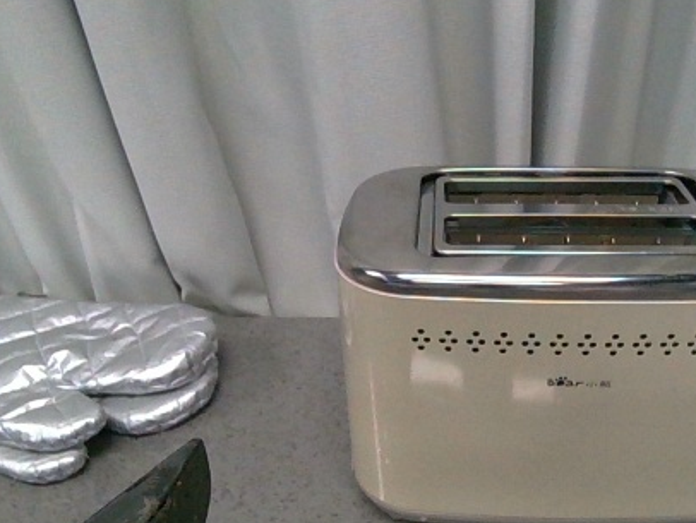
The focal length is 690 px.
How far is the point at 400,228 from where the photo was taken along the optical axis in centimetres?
36.6

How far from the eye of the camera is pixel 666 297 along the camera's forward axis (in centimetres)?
30.7

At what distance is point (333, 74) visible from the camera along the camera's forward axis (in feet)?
1.71

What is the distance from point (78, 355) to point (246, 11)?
0.964 feet

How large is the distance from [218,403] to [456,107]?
0.989ft

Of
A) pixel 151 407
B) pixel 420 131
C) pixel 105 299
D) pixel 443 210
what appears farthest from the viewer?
pixel 105 299

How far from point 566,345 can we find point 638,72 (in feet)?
1.06

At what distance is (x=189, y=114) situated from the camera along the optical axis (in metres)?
0.56

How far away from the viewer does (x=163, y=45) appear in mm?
532

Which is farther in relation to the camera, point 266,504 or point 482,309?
point 266,504

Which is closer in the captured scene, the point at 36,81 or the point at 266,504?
the point at 266,504

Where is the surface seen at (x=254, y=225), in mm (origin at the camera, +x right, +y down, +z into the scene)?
(-83, -32, 634)

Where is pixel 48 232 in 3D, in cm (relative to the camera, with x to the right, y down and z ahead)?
(-26.6, -2.5, 64.3)

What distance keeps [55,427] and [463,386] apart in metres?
0.28

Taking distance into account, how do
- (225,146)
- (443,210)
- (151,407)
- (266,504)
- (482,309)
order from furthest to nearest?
1. (225,146)
2. (151,407)
3. (266,504)
4. (443,210)
5. (482,309)

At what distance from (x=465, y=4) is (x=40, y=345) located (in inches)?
16.48

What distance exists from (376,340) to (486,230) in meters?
0.09

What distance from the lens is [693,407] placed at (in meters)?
0.33

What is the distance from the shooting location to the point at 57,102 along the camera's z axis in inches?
22.02

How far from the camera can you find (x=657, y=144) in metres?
0.57

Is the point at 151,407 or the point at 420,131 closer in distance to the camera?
the point at 151,407

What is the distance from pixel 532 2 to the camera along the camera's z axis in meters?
0.50

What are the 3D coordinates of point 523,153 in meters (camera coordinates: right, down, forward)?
(0.144, -0.089, 0.555)
